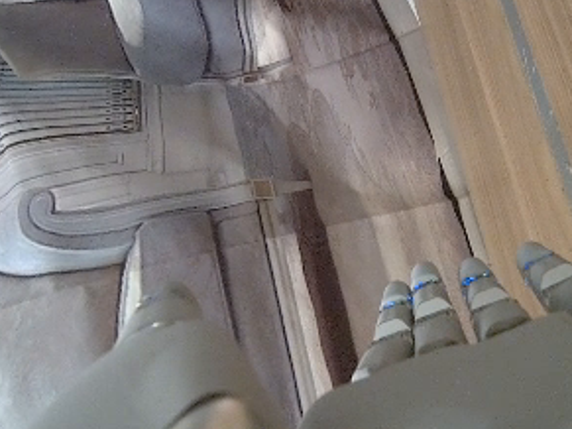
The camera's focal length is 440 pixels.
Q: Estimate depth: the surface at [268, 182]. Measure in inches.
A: 21.1 inches
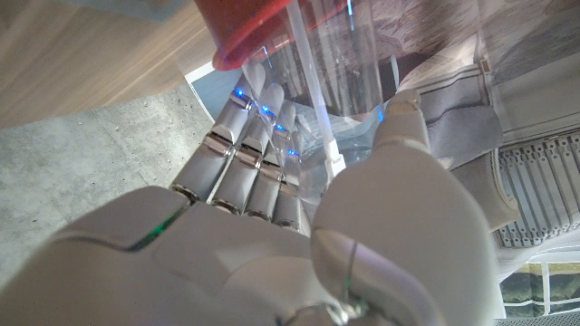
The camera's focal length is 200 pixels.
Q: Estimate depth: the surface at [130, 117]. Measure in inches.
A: 15.0 inches
